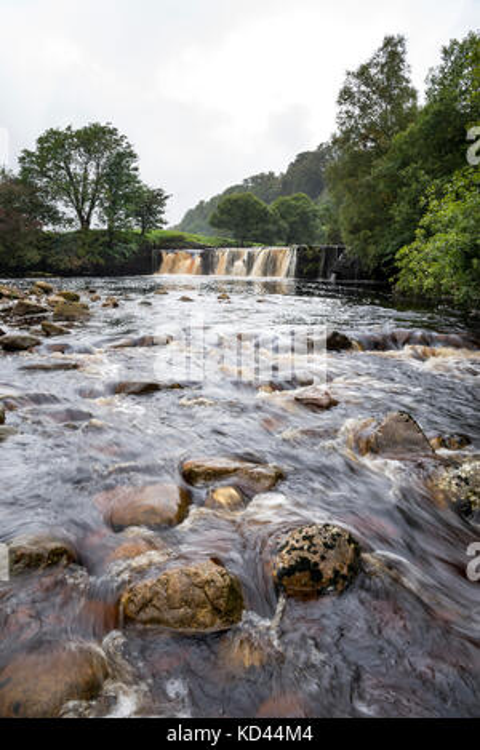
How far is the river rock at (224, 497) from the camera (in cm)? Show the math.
Edges: (207, 496), (244, 501)
Real size ≈ 26.6 cm
Size in the image = √((244 - 207)² + (501 - 496)²) = 37 px
Focal length ≈ 370 px
Distance from the camera = focal length × real size / size in the image = 370 × 26.6 / 37 = 266.0 cm
